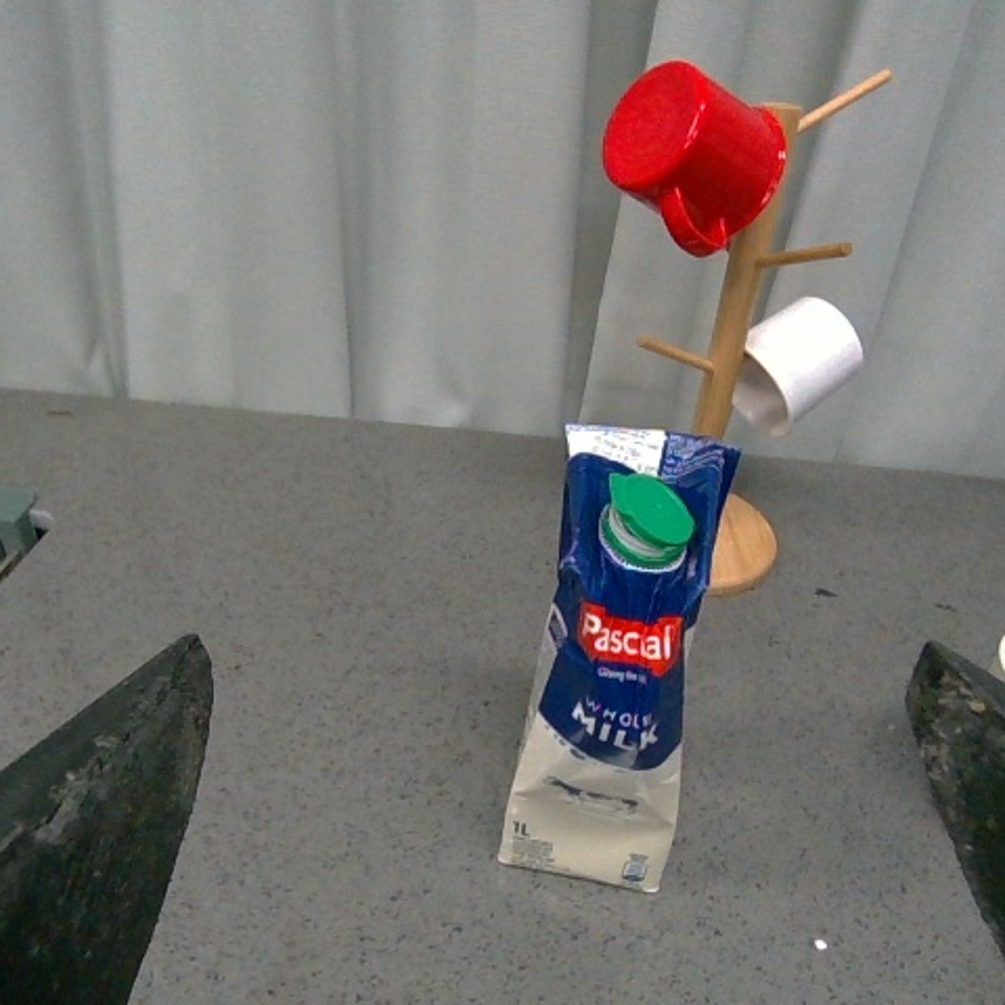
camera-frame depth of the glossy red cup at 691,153 39.6 centimeters
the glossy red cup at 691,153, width 9.3 centimeters
